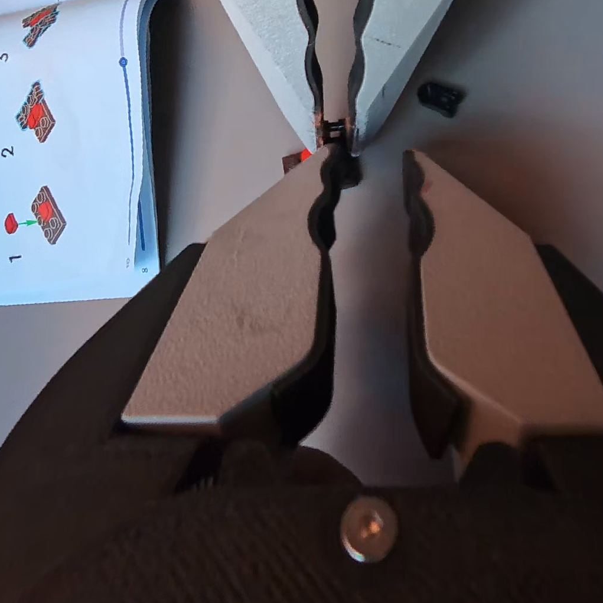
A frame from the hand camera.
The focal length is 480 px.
closer to camera: the spot at (x=362, y=97) or the spot at (x=385, y=325)?
Answer:
spot at (x=362, y=97)
Report the depth value at the spot at (x=119, y=296). (in millimeters) Digits only.
Answer:
186
Tell me the distance from the viewpoint to the spot at (x=321, y=212). (in millimeters) Digits only.
Answer:
104
Between the spot at (x=152, y=332) and the spot at (x=595, y=426), what's closest to the camera?
Answer:
spot at (x=595, y=426)
How far does the spot at (x=262, y=324) lie from the point of view of this shot? (in millimeters) Digits only.
Answer:
82
